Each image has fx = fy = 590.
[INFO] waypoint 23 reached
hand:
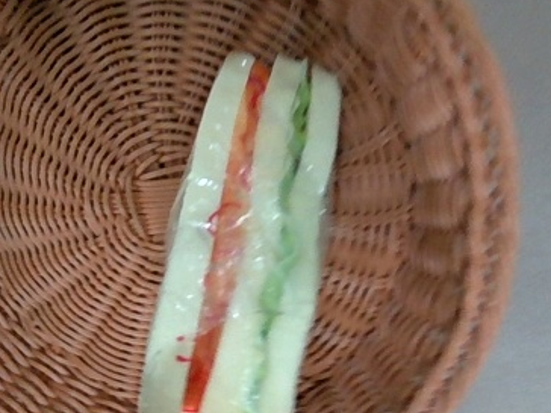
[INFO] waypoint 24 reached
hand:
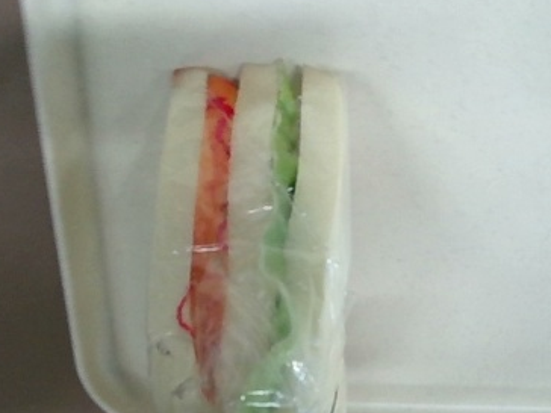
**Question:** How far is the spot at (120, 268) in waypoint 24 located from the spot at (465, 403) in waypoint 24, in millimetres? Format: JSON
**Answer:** {"value_mm": 146}

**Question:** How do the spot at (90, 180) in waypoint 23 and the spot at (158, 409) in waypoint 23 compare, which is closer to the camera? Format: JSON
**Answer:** {"value": "spot at (158, 409) in waypoint 23"}

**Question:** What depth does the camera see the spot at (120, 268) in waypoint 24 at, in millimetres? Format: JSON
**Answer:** {"value_mm": 212}

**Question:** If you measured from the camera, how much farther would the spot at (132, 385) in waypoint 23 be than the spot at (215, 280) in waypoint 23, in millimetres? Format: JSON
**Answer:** {"value_mm": 103}

